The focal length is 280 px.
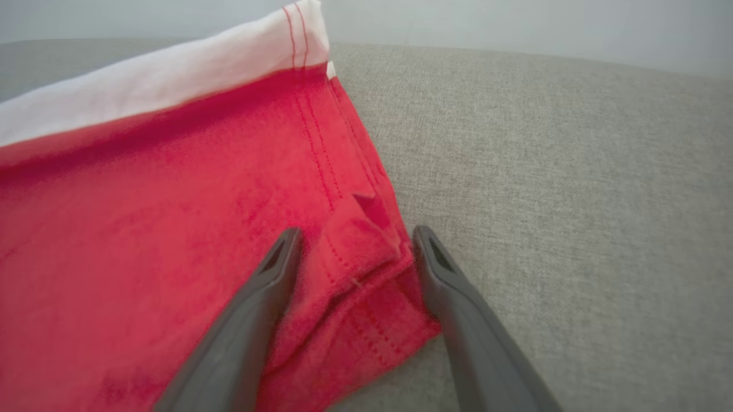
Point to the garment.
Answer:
(144, 229)

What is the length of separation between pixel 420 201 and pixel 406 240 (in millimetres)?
21

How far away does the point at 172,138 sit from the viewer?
13.7 centimetres

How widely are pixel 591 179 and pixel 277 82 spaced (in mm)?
148

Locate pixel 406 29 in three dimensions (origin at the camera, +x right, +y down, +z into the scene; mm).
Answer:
(42, -218, 304)

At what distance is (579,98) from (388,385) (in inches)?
6.50

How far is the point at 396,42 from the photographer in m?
0.318

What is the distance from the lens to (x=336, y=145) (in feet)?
0.423

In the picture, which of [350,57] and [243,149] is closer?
[243,149]

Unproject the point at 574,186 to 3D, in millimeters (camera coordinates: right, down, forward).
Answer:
(83, -17, 112)

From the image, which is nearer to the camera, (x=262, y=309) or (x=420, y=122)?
(x=262, y=309)

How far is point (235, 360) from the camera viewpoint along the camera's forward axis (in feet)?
0.206

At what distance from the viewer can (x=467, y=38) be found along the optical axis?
29.6 cm

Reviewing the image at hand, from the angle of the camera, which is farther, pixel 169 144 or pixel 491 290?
pixel 169 144

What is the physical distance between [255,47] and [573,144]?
0.474 ft

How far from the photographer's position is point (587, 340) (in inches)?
3.28

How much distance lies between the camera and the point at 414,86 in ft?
0.531

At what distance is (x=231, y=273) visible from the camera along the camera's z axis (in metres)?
0.106
